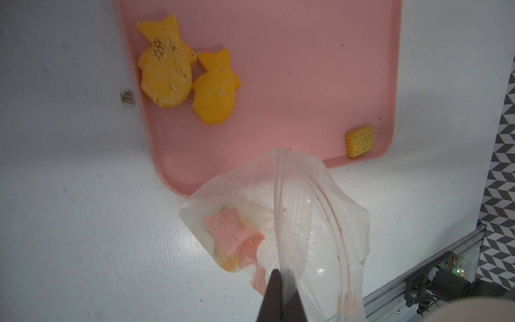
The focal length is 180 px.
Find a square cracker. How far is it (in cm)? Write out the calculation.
Location: (360, 141)
Edges: (357, 127), (362, 154)
Apparent size = sqrt((362 - 357)^2 + (154 - 127)^2) = 27 px
Actual size ≈ 3.7 cm
Distance from the camera = focal length * actual size / apparent size = 180 * 3.7 / 27 = 24.7 cm
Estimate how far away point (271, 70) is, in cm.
19.0
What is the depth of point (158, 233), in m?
0.173
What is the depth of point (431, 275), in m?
0.431
